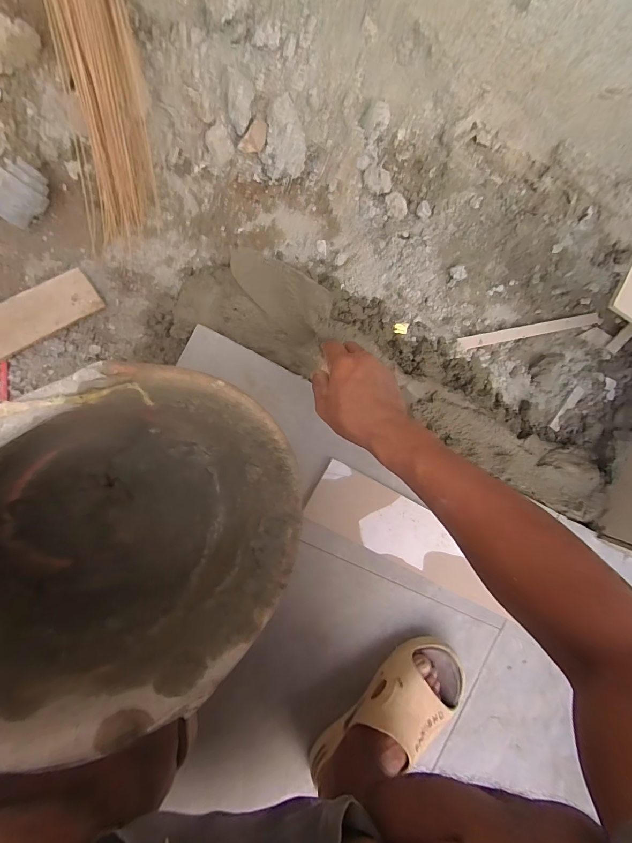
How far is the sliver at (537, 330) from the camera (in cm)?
61.3
